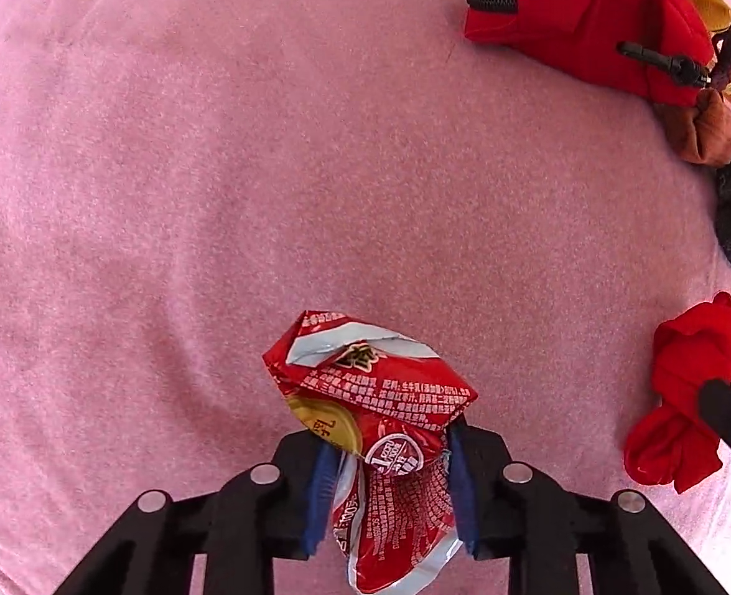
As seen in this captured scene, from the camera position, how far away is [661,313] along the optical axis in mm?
138

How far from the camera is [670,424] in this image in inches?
4.14

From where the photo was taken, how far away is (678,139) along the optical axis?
140mm

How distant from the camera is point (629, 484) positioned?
12.8 centimetres

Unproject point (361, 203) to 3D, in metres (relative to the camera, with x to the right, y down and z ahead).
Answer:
(-0.002, -0.033, 0.130)

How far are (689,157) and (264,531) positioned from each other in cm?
23.7

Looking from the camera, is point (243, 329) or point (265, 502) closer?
point (265, 502)

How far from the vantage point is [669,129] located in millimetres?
146

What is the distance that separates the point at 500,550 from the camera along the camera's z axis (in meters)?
0.06

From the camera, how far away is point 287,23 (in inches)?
5.41

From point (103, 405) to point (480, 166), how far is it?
6.64 inches

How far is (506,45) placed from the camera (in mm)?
144

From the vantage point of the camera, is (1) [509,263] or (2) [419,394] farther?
(1) [509,263]

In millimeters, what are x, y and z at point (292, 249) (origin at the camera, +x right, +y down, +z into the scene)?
(-24, -16, 126)

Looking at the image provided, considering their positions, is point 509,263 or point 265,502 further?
point 509,263

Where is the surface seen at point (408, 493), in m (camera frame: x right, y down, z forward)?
(0.011, 0.054, 0.096)

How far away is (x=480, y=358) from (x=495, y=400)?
0.054ft

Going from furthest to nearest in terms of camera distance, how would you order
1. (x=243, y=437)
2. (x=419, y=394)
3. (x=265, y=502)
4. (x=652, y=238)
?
(x=652, y=238) > (x=243, y=437) > (x=419, y=394) > (x=265, y=502)

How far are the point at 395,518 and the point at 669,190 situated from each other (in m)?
0.20

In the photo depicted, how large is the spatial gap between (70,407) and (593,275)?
21.6cm

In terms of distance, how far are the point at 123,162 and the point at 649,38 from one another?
9.40 inches

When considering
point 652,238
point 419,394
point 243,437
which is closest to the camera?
point 419,394

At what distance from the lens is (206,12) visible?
0.14 m
